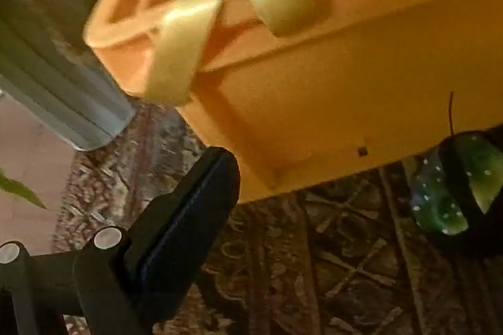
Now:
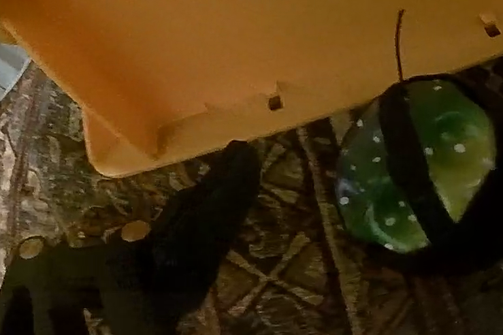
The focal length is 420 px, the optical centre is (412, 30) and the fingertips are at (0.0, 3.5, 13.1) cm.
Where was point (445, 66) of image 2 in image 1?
[481, 125]
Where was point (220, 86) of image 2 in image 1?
[324, 140]
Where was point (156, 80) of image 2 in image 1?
[282, 135]
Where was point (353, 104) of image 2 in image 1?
[417, 152]
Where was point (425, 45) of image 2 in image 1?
[467, 112]
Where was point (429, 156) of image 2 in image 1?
[469, 176]
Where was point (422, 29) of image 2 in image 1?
[465, 102]
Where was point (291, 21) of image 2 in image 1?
[379, 98]
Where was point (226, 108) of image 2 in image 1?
[327, 155]
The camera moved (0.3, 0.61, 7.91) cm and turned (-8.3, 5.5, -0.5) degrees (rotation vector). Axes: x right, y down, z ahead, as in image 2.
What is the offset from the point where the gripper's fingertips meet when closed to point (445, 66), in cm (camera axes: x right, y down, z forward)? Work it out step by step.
Match in image 1: (481, 125)
Lens distortion: small
With the camera's turn undone = (481, 125) rotated by (8.3, -5.5, 0.5) degrees = (438, 62)
Parallax in x = 438 − 445 = -7 px, too small to triangulate
Depth ≈ 16.9 cm
Right of the camera = (x − centre x) × depth ÷ focal length = (445 − 412) × 16.9 ÷ 420 = 1.3 cm
Down from the camera = (y − centre y) × depth ÷ focal length = (66 − 30) × 16.9 ÷ 420 = 1.4 cm
Offset = (right, down, depth) − fingertips = (1.3, 1.4, 16.9) − (0.0, 3.5, 13.1) = (1.3, -2.1, 3.8) cm
Is that point where the fingertips would close? no
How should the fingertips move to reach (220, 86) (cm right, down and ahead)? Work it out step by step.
Match in image 1: (324, 140)
Lens distortion: too large to triangulate
Depth ≈ 15.1 cm
Right of the camera ≈ -7.5 cm
Down from the camera ≈ 2.2 cm
Offset = (right, down, depth) − fingertips = (-7.5, 2.2, 15.1) − (0.0, 3.5, 13.1) = (-7.5, -1.3, 2.0) cm
Is that point where the fingertips would close? no
